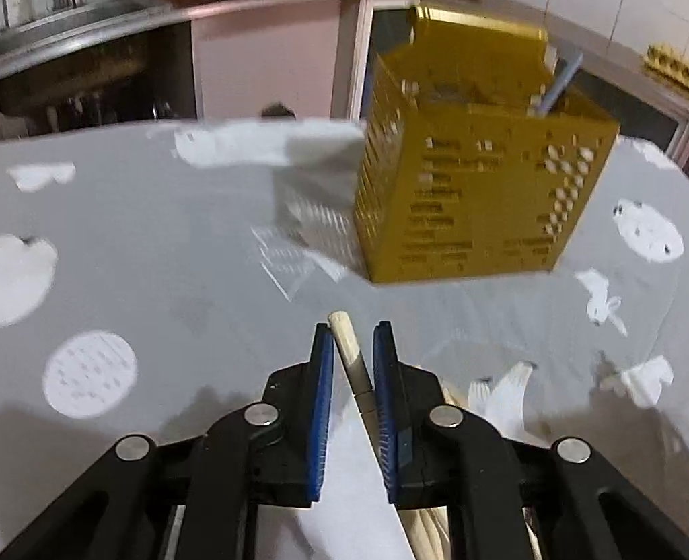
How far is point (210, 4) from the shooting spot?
2.627 feet

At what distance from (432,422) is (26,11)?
1.479m

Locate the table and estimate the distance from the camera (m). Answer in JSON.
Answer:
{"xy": [117, 243], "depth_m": 0.271}

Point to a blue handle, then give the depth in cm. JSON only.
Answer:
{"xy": [561, 82], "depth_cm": 25.3}

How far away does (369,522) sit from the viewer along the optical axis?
0.579 feet

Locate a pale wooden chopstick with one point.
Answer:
[349, 344]

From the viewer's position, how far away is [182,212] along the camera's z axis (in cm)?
30.0

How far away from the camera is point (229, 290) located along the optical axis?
260 millimetres

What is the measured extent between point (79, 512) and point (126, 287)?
226 millimetres

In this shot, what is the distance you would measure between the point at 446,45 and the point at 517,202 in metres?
0.112

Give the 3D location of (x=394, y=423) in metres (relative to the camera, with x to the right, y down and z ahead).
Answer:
(0.010, 0.029, 0.079)

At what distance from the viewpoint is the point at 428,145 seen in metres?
0.206

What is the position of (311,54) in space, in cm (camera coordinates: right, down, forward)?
(-10.8, -71.5, 119.0)

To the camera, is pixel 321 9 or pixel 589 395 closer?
pixel 589 395

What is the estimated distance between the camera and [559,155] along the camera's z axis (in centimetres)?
22.2

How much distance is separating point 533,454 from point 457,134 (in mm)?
173

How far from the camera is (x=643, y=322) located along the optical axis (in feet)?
0.898

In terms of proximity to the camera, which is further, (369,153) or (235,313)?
(369,153)

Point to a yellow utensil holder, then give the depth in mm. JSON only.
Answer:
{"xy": [474, 169], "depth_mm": 220}

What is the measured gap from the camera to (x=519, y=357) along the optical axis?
0.247 m

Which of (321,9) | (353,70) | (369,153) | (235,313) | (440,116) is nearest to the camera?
(440,116)
